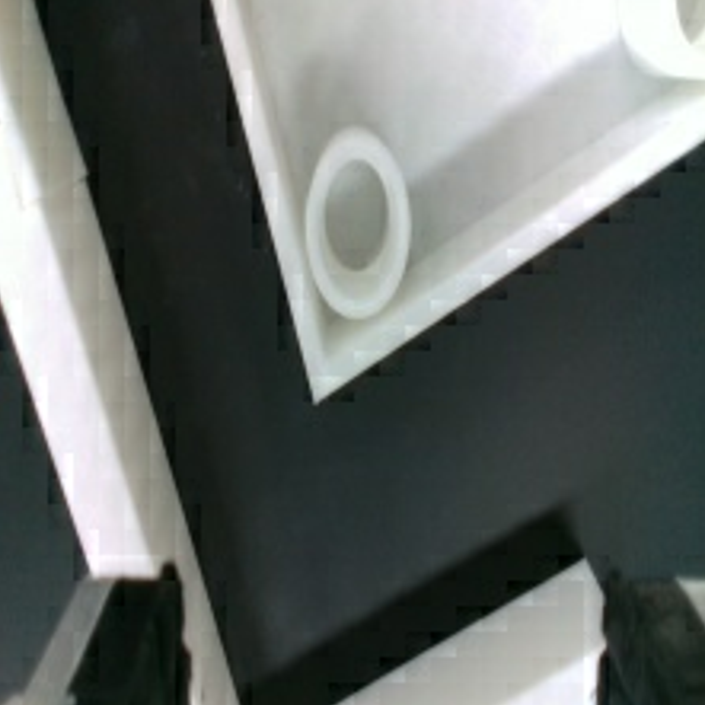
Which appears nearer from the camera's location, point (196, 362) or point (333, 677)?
point (196, 362)

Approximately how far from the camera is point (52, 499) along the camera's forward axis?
0.663 feet

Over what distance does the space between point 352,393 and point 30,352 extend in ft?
0.351

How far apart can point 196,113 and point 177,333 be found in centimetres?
4.6

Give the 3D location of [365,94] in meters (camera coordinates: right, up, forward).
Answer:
(0.004, 0.051, 0.176)

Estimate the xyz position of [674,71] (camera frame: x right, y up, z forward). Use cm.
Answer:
(11.1, 5.5, 17.3)

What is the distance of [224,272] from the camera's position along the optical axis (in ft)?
0.604

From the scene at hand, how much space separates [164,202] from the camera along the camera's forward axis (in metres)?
0.179

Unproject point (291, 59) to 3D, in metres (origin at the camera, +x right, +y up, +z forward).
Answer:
(-0.021, 0.057, 0.173)

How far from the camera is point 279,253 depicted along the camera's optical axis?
17.0 cm

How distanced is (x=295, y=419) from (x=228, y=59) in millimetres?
77

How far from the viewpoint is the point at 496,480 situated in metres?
0.202

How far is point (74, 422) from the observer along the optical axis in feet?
0.540

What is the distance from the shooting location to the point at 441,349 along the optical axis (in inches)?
7.56

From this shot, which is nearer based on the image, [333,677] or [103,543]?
[103,543]

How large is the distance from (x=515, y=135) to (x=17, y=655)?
0.232 metres

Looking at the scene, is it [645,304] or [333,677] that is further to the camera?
[333,677]

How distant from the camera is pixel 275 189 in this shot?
0.557 ft

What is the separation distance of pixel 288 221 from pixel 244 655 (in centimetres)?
10.7

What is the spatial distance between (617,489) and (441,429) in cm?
7.4

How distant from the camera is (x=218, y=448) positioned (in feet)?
0.642
